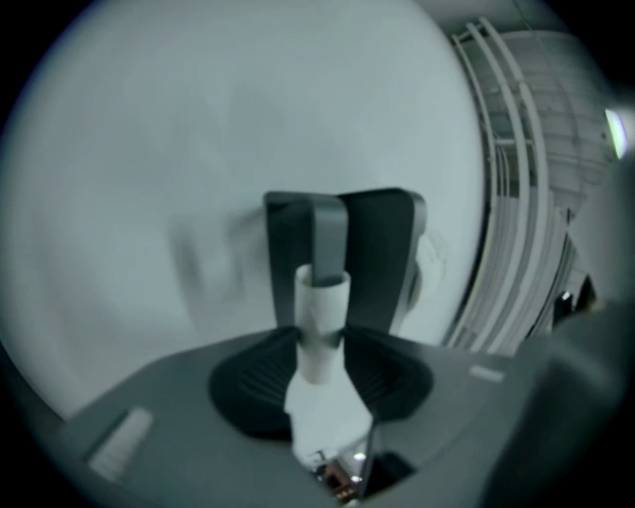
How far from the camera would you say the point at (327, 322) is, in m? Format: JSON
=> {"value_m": 0.086}
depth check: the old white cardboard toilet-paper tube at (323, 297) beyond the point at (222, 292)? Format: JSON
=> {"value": false}
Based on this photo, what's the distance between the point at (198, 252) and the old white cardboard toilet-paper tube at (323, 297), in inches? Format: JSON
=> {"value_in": 4.7}
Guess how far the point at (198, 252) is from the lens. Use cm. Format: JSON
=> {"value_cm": 11.4}
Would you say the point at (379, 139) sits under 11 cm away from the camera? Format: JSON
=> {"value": false}
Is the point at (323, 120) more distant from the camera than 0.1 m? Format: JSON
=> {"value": true}
